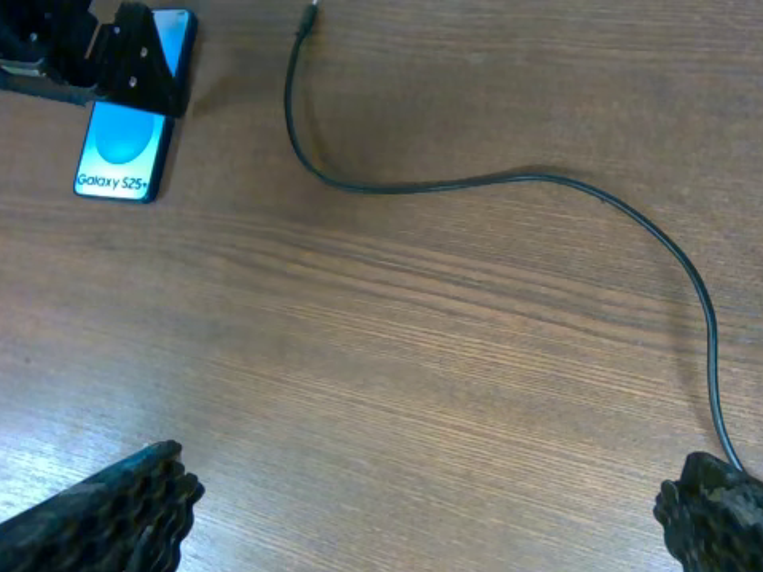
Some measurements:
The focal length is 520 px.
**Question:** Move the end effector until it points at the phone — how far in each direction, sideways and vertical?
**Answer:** 242 mm left and 4 mm up.

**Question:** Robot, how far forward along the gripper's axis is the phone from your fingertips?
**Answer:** 333 mm.

